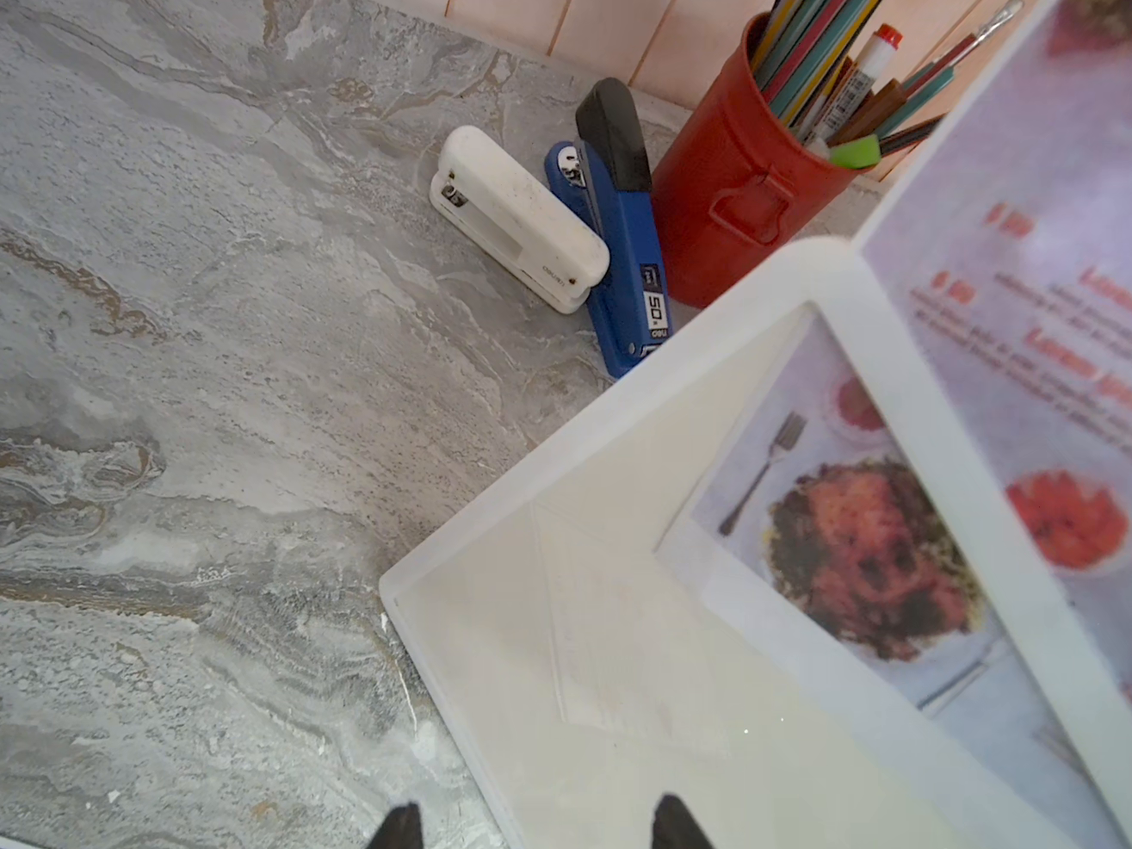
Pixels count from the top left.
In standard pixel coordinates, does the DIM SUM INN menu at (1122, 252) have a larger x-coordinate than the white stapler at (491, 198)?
yes
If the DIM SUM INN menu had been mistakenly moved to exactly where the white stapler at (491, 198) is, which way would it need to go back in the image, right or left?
right
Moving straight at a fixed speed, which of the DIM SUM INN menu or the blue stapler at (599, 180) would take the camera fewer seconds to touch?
the DIM SUM INN menu
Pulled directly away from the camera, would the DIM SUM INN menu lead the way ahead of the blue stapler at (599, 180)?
no
